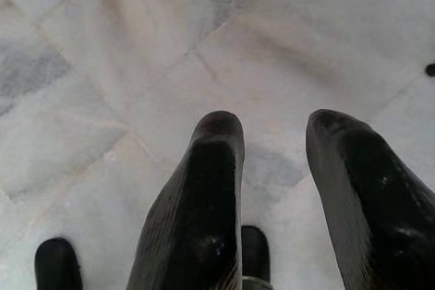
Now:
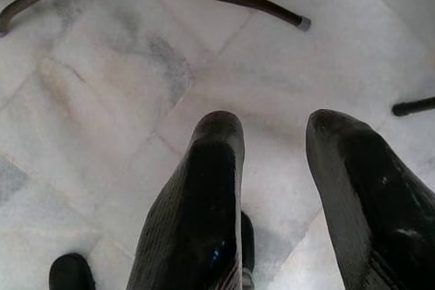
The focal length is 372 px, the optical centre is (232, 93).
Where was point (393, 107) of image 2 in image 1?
[427, 67]
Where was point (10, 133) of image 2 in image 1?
[63, 26]
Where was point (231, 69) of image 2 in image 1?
[276, 5]
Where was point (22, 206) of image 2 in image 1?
[62, 92]
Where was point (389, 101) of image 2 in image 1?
[424, 60]
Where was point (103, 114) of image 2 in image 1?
[150, 24]
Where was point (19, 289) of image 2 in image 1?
[47, 162]
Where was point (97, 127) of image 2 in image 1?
[141, 35]
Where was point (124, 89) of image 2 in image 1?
[172, 5]
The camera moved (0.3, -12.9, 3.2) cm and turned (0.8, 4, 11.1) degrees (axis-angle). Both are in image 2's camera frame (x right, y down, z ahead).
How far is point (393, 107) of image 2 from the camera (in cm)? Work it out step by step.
In image 1: (427, 67)
Lens distortion: small
Without the rotation = (427, 67) rotated by (-0.8, -4, -11.1) degrees = (387, 40)
Parallax in y = 40 - 107 = -67 px
Pixels from centre = 40 - 93 = -53 px
Depth = (focal length * move down - pixels from centre * move ahead) / parallax = (372 * (-12.9) - (-53) * 3.2) / (-67) = (-4798.8 - (-169.6)) / (-67) = -4629.2 / (-67) = 69.1 cm
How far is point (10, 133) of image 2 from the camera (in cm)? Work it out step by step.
In image 1: (63, 26)
Lens distortion: small
Without the rotation = (63, 26) rotated by (-0.8, -4, -11.1) degrees = (21, 66)
Parallax in y = 66 - 133 = -67 px
Pixels from centre = 66 - 93 = -27 px
Depth = (focal length * move down - pixels from centre * move ahead) / parallax = (372 * (-12.9) - (-27) * 3.2) / (-67) = (-4798.8 - (-86.4)) / (-67) = -4712.4 / (-67) = 70.3 cm
